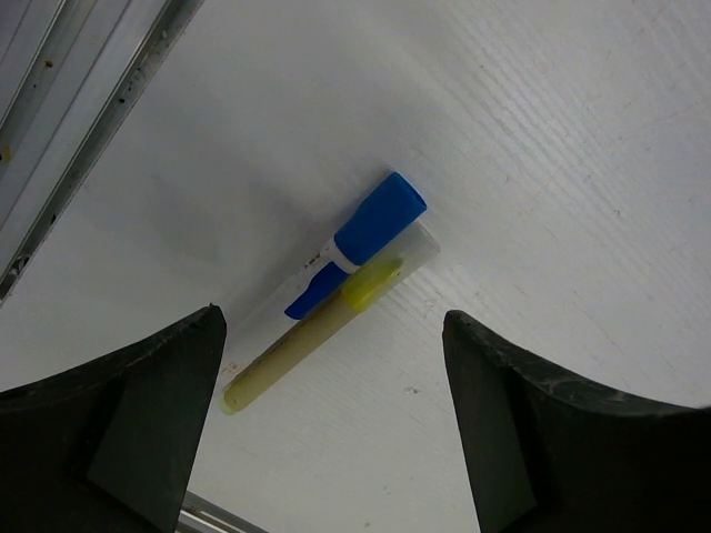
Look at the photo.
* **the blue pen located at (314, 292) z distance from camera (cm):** 15.5
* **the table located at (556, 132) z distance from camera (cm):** 14.2
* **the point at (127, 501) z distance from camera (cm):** 8.7
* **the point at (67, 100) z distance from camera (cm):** 18.7
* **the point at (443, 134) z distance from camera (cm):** 14.3
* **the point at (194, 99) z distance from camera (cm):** 13.9
